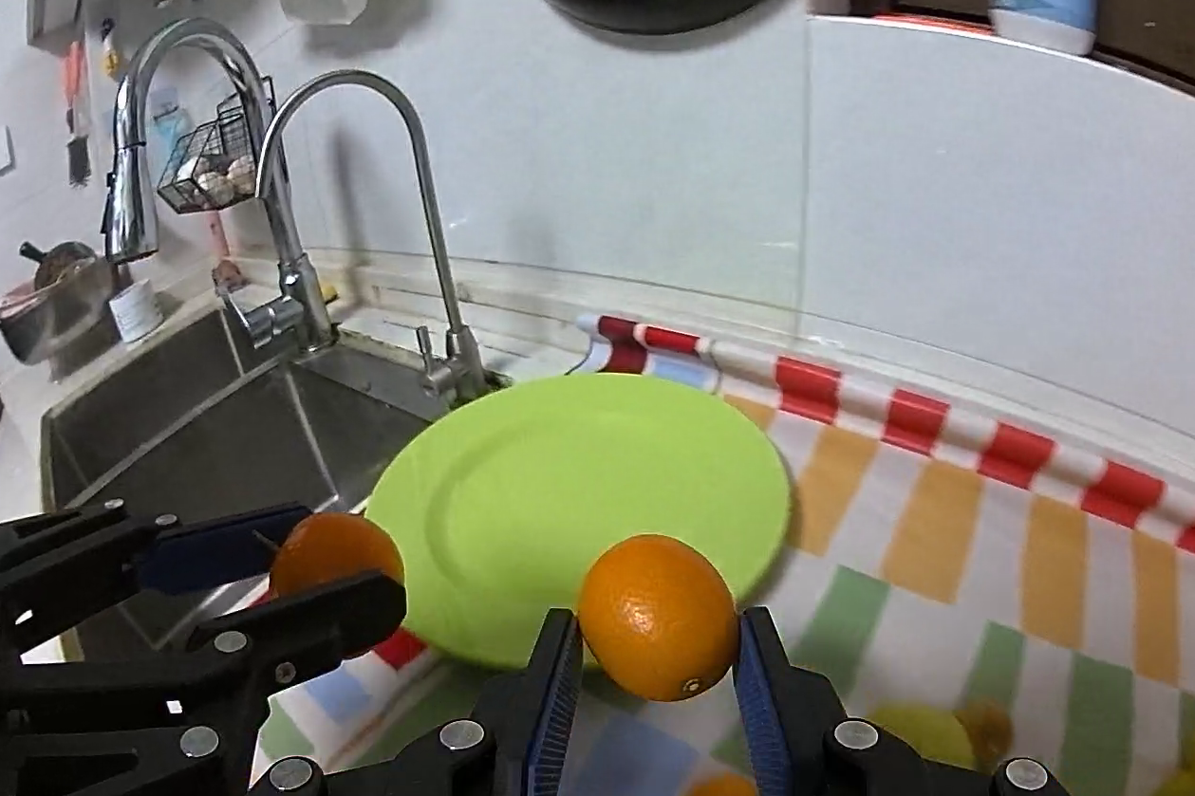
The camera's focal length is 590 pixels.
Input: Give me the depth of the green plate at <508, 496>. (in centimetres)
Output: 31.2
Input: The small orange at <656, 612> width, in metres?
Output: 0.030
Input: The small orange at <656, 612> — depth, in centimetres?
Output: 10.9
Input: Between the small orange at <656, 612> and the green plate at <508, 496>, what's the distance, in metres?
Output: 0.219
